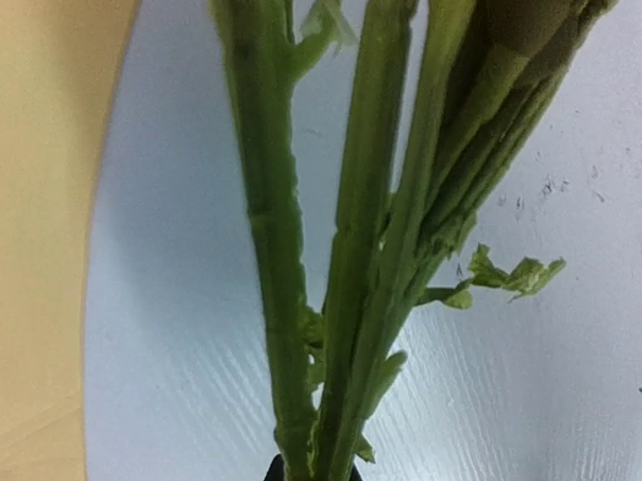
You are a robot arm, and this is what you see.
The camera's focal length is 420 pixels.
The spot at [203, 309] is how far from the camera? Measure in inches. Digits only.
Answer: 5.6
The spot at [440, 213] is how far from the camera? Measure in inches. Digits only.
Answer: 2.8
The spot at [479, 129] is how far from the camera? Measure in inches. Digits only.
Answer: 2.5
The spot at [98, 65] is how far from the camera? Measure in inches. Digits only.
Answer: 4.8
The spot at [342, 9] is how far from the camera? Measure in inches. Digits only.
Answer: 4.7
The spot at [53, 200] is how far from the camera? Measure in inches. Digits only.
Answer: 5.2
